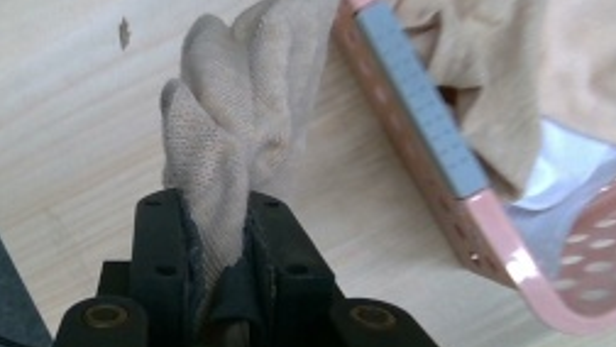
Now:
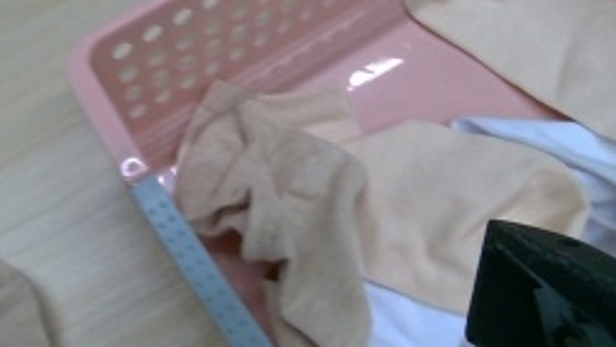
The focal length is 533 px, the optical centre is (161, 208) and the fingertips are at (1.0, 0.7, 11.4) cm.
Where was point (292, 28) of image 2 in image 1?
out of view
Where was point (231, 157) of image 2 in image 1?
out of view
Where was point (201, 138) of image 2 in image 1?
out of view
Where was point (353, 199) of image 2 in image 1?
[537, 27]
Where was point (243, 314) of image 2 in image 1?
[455, 137]
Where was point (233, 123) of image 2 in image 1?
out of view
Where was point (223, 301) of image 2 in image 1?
[441, 126]
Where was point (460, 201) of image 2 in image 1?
out of view
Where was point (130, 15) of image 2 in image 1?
out of view
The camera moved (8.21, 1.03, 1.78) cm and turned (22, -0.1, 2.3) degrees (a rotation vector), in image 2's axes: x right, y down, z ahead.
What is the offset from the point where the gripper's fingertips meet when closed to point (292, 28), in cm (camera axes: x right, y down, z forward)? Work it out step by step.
In image 1: out of view, so can't triangulate
Depth ≈ 28.1 cm
Right of the camera = (x − centre x) × depth ÷ focal length = (292 − 161) × 28.1 ÷ 533 = 6.9 cm
Down from the camera = (y − centre y) × depth ÷ focal length = (28 − 208) × 28.1 ÷ 533 = -9.5 cm
Offset = (right, down, depth) − fingertips = (6.9, -9.5, 28.1) − (1.0, 0.7, 11.4) = (5.9, -10.2, 16.7) cm
Would closing now pinch that exact spot? no
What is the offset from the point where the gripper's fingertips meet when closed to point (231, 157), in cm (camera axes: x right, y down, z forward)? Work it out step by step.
In image 1: out of view, so can't triangulate
Depth ≈ 26.0 cm
Right of the camera = (x − centre x) × depth ÷ focal length = (231 − 161) × 26.0 ÷ 533 = 3.4 cm
Down from the camera = (y − centre y) × depth ÷ focal length = (157 − 208) × 26.0 ÷ 533 = -2.5 cm
Offset = (right, down, depth) − fingertips = (3.4, -2.5, 26.0) − (1.0, 0.7, 11.4) = (2.4, -3.2, 14.6) cm
Would closing now pinch that exact spot? no
